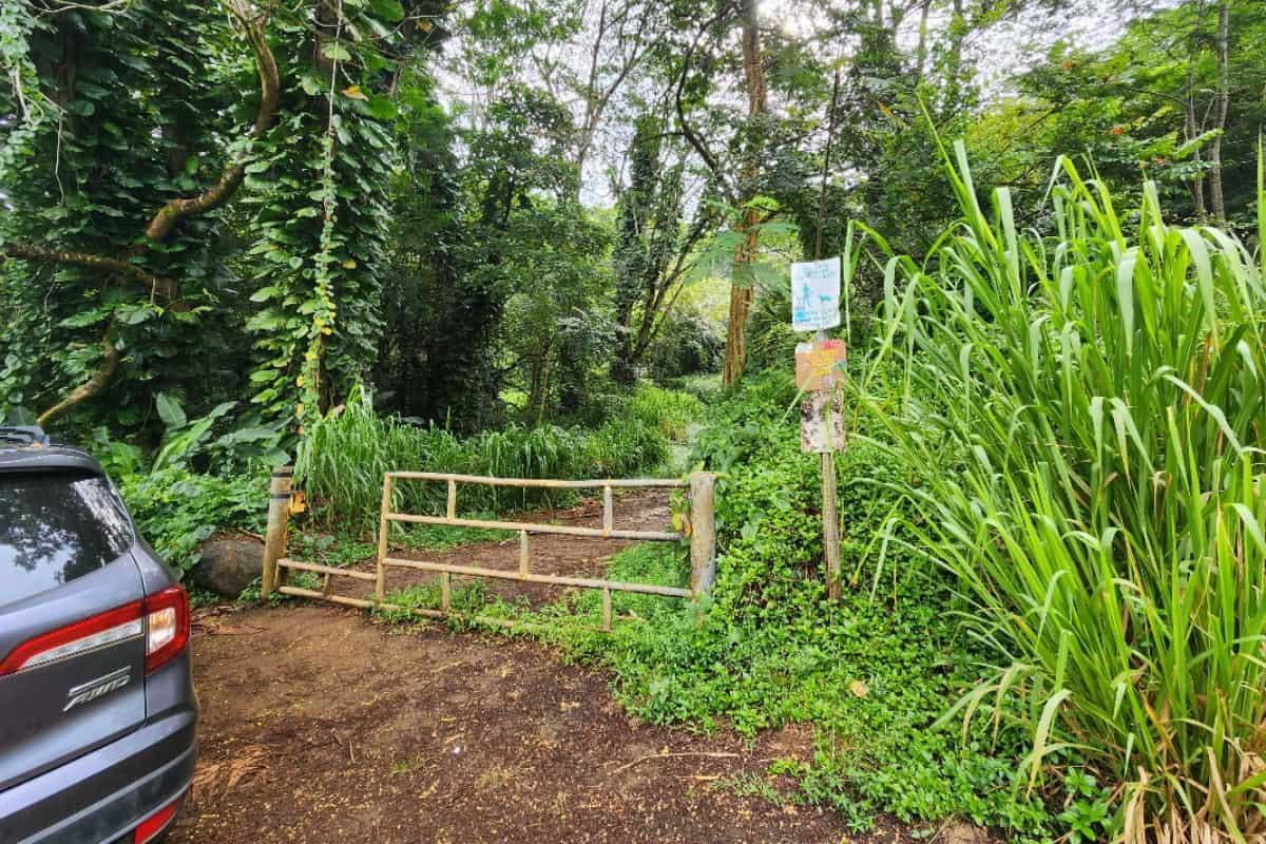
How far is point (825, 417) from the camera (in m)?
2.40
